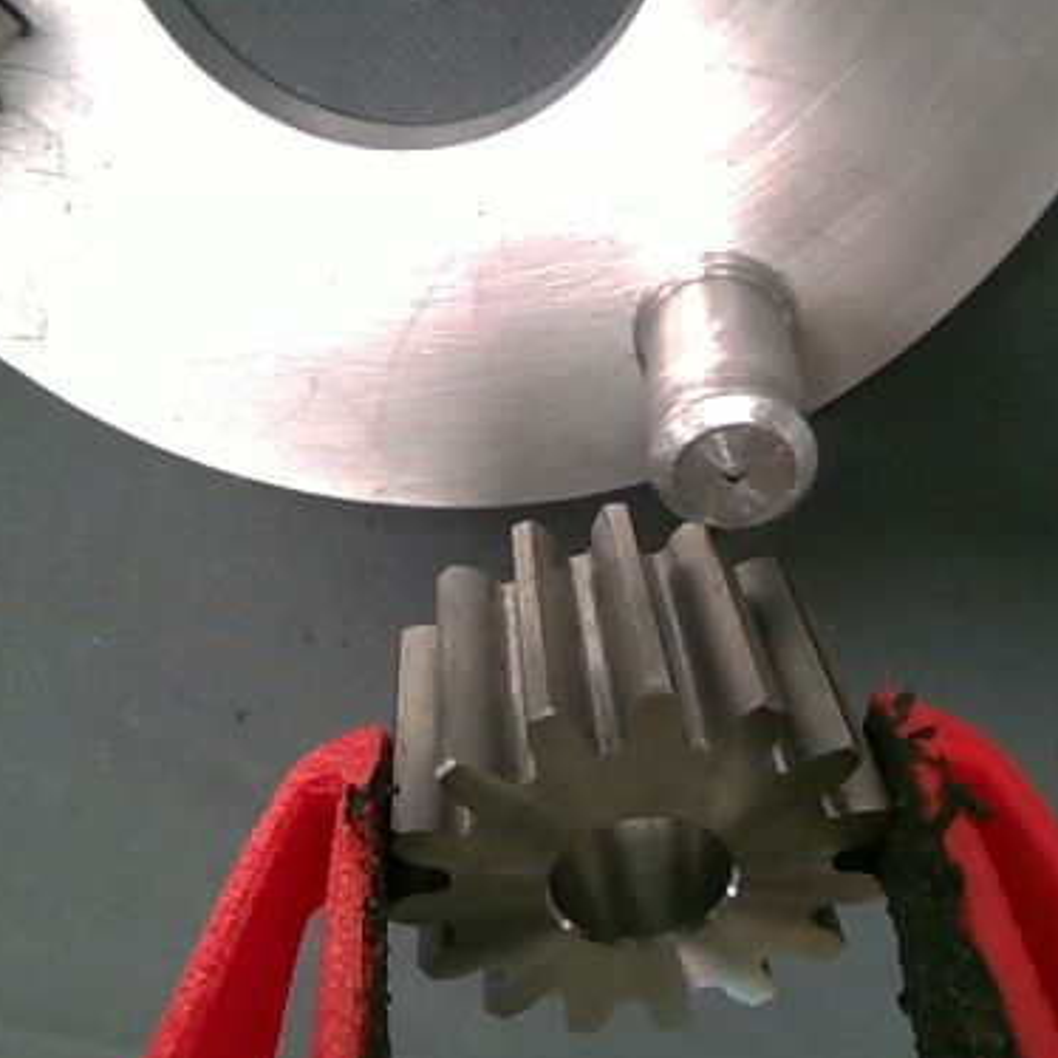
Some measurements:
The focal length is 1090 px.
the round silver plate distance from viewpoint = 11.6cm
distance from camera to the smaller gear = 8.4cm
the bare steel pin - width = 1.4cm
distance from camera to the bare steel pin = 9.3cm
